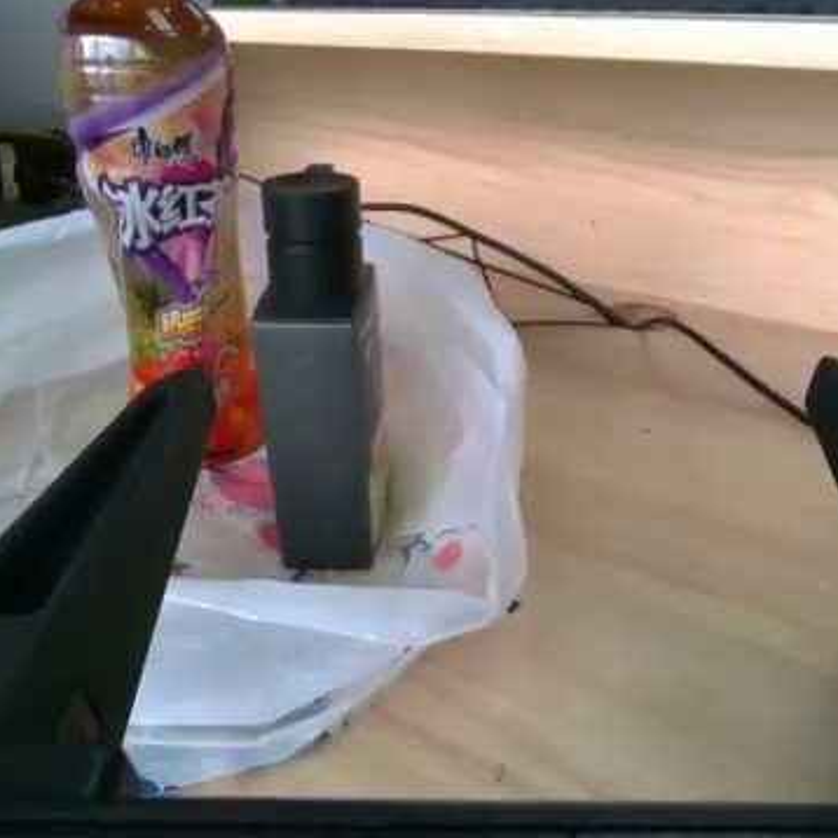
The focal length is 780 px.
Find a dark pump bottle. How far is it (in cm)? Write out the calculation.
Position in the image: (314, 324)
Endpoints: (258, 372), (377, 364)
Size in pixels = √((377 − 258)² + (372 − 364)²) = 119 px
True size ≈ 3.9 cm
Distance = focal length × true size ÷ size in pixels = 780 × 3.9 ÷ 119 = 25.6 cm
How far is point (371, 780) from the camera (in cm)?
22.6
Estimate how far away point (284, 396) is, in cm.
25.9
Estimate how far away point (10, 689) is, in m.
0.07
